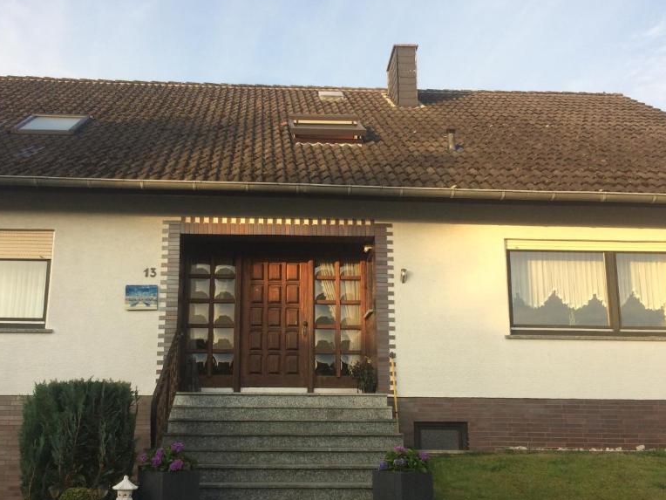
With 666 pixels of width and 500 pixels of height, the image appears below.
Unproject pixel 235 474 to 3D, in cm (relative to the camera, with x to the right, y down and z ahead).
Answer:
(-99, 227, 656)

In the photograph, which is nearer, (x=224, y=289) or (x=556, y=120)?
(x=224, y=289)

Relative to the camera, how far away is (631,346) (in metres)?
8.78

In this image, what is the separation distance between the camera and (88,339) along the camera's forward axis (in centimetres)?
807

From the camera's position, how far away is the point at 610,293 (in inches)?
361

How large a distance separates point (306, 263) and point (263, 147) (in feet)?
5.90

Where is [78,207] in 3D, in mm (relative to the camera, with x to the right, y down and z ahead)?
(-3300, -556, 8432)

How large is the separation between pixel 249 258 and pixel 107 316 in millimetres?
2194

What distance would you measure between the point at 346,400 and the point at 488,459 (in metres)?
1.76

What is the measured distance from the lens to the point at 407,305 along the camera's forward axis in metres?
8.63

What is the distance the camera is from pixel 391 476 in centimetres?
578

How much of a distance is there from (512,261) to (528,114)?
4.26 metres

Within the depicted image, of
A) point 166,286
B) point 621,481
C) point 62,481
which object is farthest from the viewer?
point 166,286

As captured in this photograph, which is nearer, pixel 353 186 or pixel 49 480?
pixel 49 480

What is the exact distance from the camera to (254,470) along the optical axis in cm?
659

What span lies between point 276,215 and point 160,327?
2.11 meters

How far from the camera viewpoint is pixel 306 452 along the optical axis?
690 cm

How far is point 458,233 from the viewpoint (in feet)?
29.4

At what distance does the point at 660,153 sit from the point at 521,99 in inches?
154

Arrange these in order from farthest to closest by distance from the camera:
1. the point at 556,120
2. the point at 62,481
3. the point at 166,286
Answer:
the point at 556,120 → the point at 166,286 → the point at 62,481

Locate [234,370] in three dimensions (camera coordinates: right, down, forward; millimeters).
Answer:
(-1368, 1677, 9075)

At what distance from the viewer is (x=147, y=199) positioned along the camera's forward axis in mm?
8564
